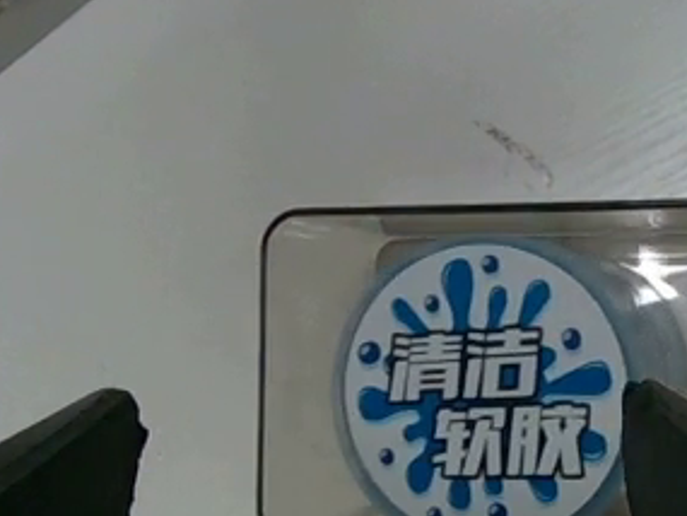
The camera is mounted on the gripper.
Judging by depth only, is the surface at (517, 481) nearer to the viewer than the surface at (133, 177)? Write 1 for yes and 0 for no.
1
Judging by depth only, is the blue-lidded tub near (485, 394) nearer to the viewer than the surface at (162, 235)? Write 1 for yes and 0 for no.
1
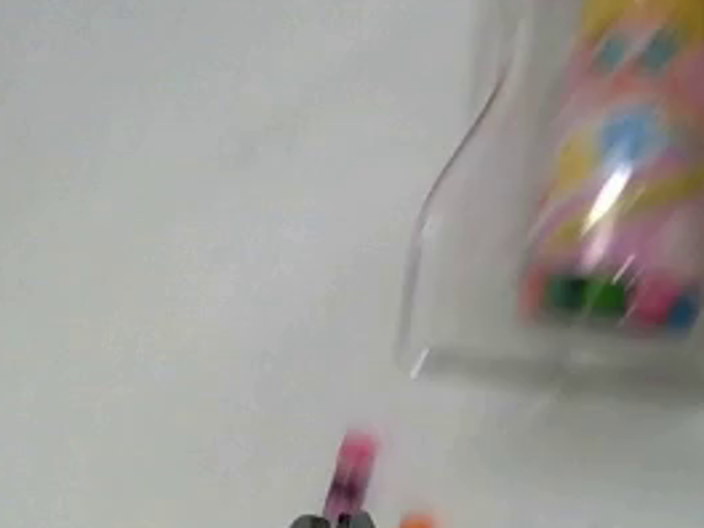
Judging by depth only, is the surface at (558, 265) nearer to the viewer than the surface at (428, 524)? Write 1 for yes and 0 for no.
1
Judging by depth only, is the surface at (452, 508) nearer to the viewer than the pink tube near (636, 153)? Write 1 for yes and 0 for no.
0
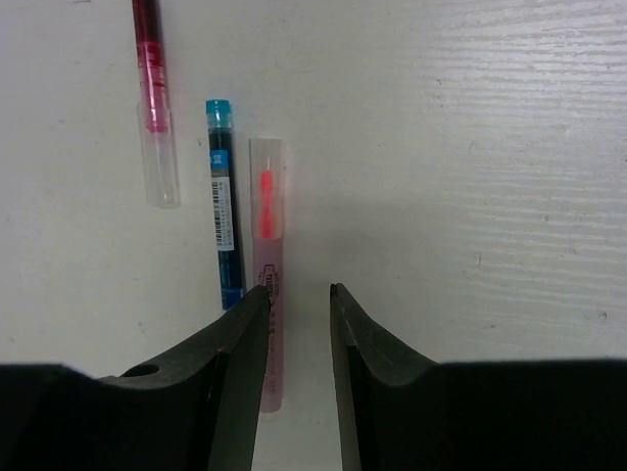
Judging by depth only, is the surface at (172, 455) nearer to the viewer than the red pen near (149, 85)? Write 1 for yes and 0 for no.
1
